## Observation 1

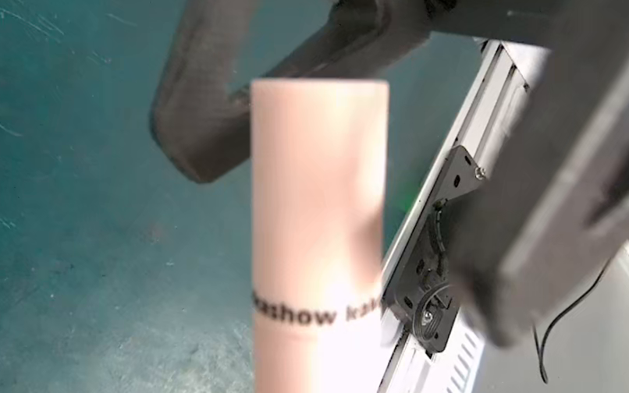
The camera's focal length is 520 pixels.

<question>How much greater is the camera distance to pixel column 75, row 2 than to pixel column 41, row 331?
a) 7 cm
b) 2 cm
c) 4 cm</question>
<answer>a)</answer>
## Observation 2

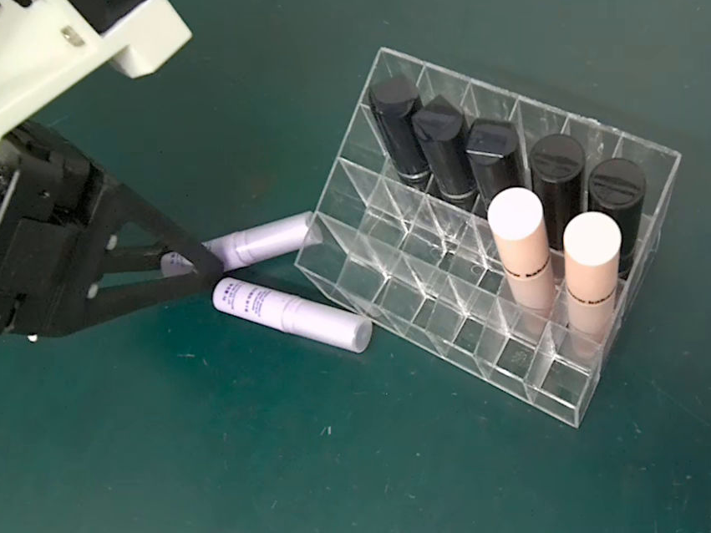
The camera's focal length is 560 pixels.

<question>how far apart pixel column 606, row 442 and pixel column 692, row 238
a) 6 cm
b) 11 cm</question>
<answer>b)</answer>
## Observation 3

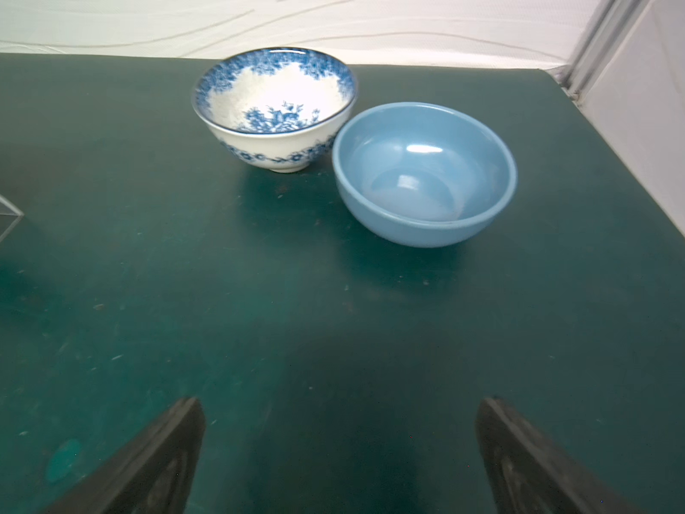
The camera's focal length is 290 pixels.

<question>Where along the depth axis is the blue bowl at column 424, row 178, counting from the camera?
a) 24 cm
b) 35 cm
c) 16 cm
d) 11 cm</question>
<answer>a)</answer>
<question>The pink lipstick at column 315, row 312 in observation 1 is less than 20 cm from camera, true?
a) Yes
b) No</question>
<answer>a)</answer>
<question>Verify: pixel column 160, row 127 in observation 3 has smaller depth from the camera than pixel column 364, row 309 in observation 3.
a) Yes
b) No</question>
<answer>b)</answer>
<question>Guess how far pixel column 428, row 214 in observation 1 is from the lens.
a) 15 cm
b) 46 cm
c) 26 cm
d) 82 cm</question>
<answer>b)</answer>
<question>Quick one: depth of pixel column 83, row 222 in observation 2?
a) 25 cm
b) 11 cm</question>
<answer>a)</answer>
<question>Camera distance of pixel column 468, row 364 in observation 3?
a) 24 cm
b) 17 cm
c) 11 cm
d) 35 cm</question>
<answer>b)</answer>
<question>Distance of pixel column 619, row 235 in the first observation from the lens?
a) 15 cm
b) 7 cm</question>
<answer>b)</answer>
